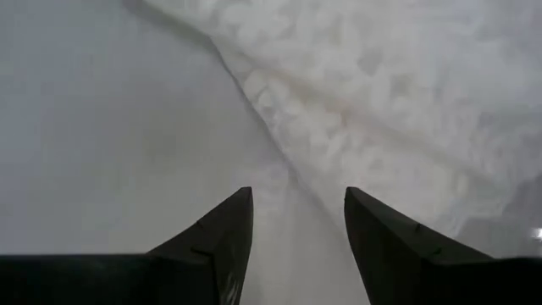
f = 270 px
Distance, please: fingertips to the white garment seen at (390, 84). Around 118mm.
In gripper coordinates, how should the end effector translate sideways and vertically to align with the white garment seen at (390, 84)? Right 67mm, then up 35mm.
